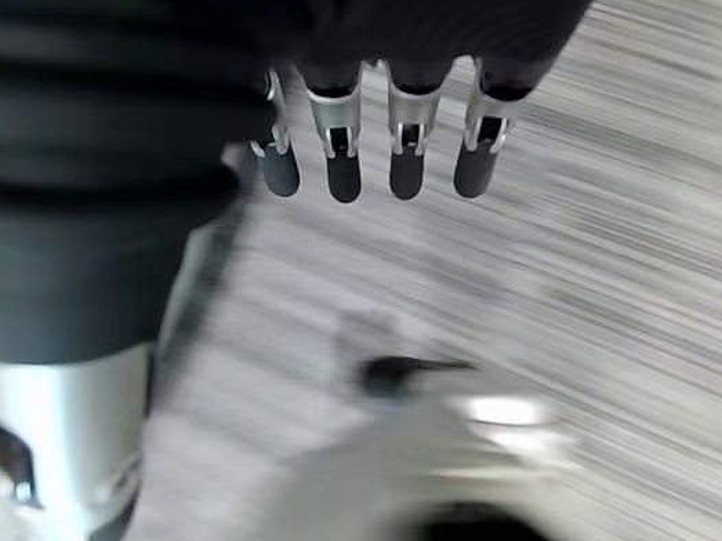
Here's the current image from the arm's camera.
Along the depth axis, point <362, 47> lies beyond point <68, 312> by 2.1 cm.
Along the depth axis, point <563, 100> lies beyond point <345, 119> by 42.5 cm.
distance from point <228, 111> to point <563, 100> is roughly 61.6 cm
The camera sees point <308, 17> at a depth of 6.6 cm.
Point <308, 17> and point <68, 312> are 5.6 cm apart.
A string stretched from point <345, 119> to point <49, 395> would measure 11.8 cm.
From the viewpoint of this photo, point <228, 111> is 6.5 cm away.
The estimated depth of point <49, 395> from the camera is 6.5 cm.
